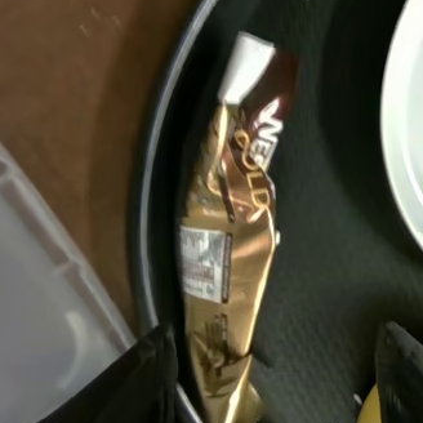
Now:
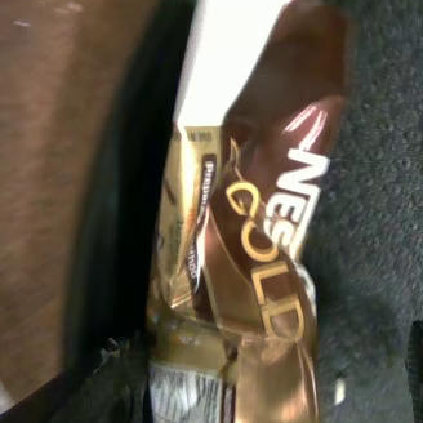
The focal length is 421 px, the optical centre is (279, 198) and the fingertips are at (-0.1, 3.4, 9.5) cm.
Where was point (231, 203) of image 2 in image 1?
[237, 140]
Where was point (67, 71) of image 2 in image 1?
[114, 61]
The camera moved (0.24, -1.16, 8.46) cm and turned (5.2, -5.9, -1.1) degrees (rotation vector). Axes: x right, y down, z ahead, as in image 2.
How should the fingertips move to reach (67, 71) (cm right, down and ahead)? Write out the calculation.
Match in image 1: (114, 61)
Lens distortion: small
With the camera's turn undone = (114, 61) rotated by (-5.2, 5.9, 1.1) degrees = (168, 103)
Disparity in x = 168 - 67 = 101 px
Pixels from centre = 168 - 279 = -111 px
Depth = (focal length · move right - pixels from centre · move ahead) / disparity = (421 · 0.24 - (-111) · 8.46) / 101 = (101.04 - (-939.06)) / 101 = 1040.1 / 101 = 10.3 cm
Right of the camera = (x - centre x) · depth / focal length = (67 - 279) · 10.3 / 421 = -5.2 cm
Down from the camera = (y - centre y) · depth / focal length = (71 - 198) · 10.3 / 421 = -3.1 cm
From the fingertips = (right, down, depth) - fingertips = (-5.2, -3.1, 10.3) - (-0.1, 3.4, 9.5) = (-5.1, -6.5, 0.8) cm
Between the fingers? no
